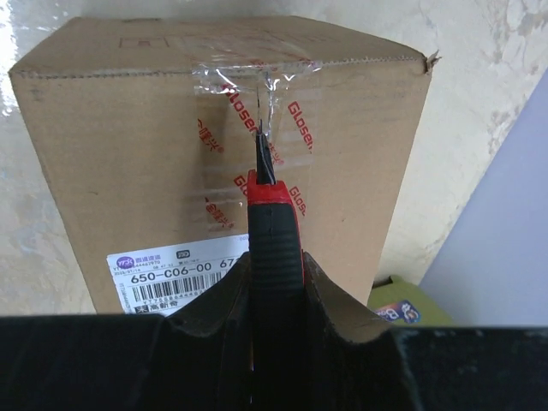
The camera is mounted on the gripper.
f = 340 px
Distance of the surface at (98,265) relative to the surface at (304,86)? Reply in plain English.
Around 13.1 centimetres.

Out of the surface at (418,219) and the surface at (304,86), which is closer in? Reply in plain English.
the surface at (304,86)

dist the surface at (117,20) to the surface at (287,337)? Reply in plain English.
Looks like 27.3 centimetres.

